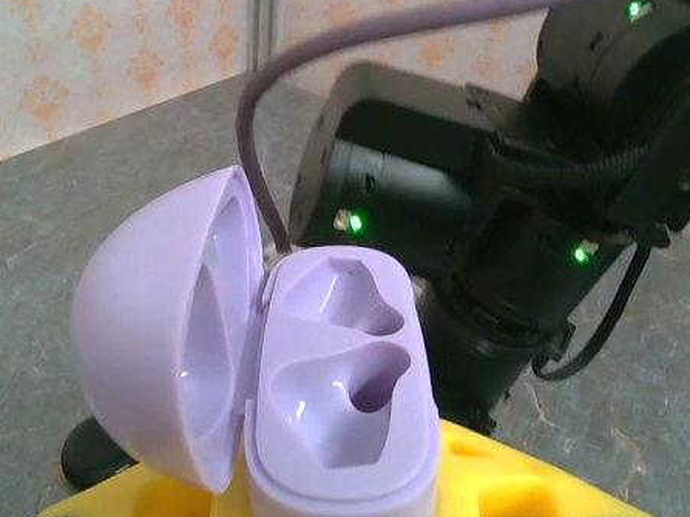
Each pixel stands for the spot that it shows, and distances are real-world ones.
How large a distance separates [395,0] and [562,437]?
1.869 feet

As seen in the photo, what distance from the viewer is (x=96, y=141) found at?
660 millimetres

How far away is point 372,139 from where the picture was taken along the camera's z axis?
7.55 inches

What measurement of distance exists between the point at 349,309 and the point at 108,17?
2.313 ft

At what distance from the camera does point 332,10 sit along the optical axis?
81.4cm

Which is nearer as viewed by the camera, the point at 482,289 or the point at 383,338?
the point at 383,338

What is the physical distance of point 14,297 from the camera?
1.497 feet

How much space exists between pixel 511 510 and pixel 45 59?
0.70m

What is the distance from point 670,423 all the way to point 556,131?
1.028 feet

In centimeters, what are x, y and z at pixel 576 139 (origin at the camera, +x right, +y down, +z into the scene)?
(7.9, -4.1, 20.6)

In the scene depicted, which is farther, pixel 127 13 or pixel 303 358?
pixel 127 13

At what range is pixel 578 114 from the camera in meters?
0.20

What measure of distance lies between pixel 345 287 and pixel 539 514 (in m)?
0.04

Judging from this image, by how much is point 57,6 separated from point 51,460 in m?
0.48

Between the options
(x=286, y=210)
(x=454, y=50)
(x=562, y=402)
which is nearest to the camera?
(x=562, y=402)

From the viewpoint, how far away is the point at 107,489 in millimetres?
70

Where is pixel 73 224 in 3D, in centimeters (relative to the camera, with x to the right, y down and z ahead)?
(-24.2, -3.0, 53.5)

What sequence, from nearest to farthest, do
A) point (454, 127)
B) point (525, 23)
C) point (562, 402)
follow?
1. point (454, 127)
2. point (562, 402)
3. point (525, 23)

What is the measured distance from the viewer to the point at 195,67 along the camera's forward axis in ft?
2.68

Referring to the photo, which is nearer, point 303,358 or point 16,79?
point 303,358

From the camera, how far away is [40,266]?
1.597ft

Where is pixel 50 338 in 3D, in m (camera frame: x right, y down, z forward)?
(-0.209, 0.057, 0.428)

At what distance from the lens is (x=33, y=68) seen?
0.62 metres
